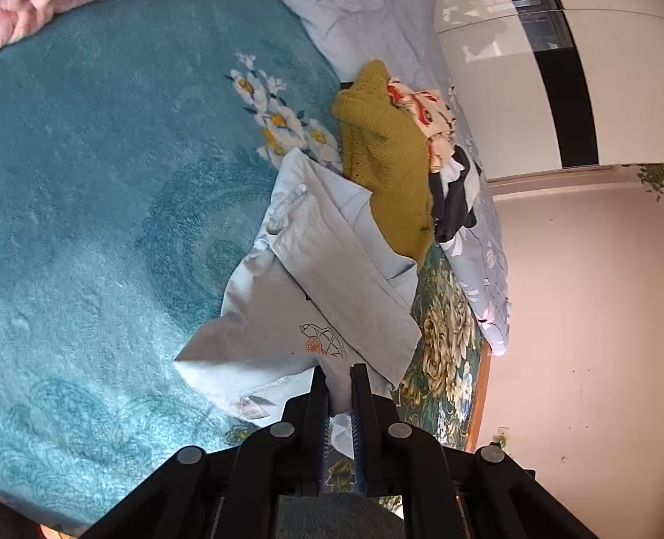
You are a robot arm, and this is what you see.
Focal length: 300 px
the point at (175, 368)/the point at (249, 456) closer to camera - the point at (249, 456)
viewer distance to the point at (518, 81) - 46 inches
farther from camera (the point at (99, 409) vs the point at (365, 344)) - the point at (365, 344)
